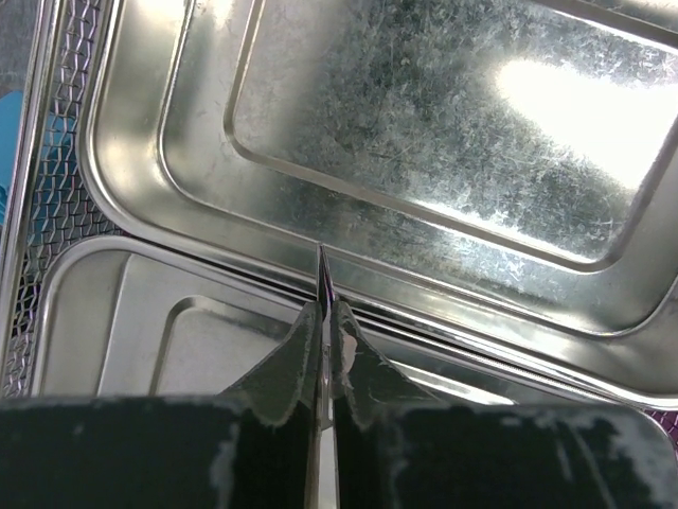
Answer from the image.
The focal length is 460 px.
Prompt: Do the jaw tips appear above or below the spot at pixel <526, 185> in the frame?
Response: below

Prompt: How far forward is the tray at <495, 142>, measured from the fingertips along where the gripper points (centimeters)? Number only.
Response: 7.2

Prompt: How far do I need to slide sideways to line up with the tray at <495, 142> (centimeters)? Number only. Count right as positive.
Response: 6.8

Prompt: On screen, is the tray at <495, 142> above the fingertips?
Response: yes

